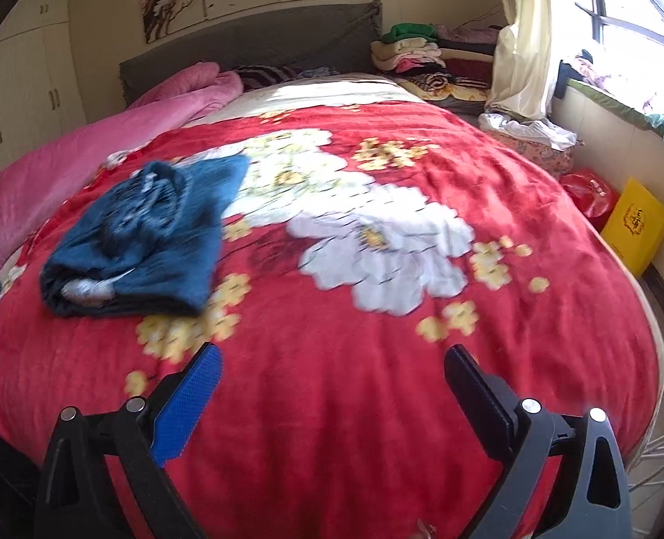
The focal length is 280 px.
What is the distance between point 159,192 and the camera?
0.699ft

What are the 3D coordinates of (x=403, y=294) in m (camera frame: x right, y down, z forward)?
(0.045, 0.016, 0.172)

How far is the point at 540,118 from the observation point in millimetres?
1009

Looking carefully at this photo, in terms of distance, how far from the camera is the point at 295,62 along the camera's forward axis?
1.54 m

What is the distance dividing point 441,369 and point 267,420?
0.309 feet

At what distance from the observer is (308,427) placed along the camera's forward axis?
0.388 ft

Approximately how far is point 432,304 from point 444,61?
1.74 m

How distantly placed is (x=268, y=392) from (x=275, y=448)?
0.099 ft

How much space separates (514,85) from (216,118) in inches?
59.38

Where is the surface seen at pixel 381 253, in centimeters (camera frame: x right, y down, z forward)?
(3.6, -1.2, 19.7)

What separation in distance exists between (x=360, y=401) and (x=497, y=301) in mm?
110

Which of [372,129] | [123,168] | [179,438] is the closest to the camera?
[179,438]

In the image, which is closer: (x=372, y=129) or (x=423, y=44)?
(x=372, y=129)

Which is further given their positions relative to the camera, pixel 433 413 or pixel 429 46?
pixel 429 46

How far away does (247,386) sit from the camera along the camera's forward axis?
0.14 metres

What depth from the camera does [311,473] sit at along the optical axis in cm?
10.4

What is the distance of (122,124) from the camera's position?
57.2 centimetres

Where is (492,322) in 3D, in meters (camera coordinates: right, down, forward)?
(0.099, 0.033, 0.149)

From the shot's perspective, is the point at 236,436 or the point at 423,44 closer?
the point at 236,436

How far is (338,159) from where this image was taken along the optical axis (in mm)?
333

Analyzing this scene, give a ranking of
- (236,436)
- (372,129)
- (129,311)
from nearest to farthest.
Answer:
(236,436) → (129,311) → (372,129)

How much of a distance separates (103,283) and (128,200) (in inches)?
2.97

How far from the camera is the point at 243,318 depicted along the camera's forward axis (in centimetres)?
16.6
